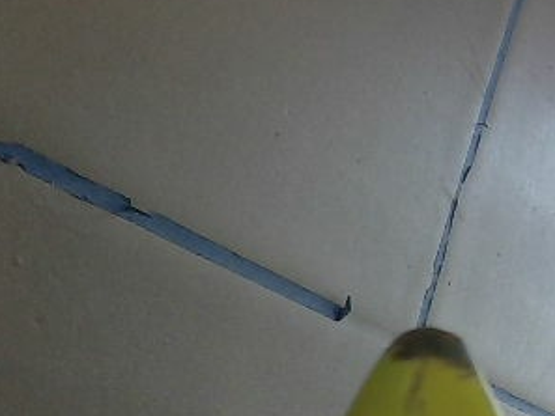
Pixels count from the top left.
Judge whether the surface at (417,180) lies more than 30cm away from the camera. Yes
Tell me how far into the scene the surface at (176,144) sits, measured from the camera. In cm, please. 43.2cm
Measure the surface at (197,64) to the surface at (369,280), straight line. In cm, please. 19.4cm
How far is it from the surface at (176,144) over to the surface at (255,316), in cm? 11.1cm
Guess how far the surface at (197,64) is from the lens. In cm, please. 43.8cm
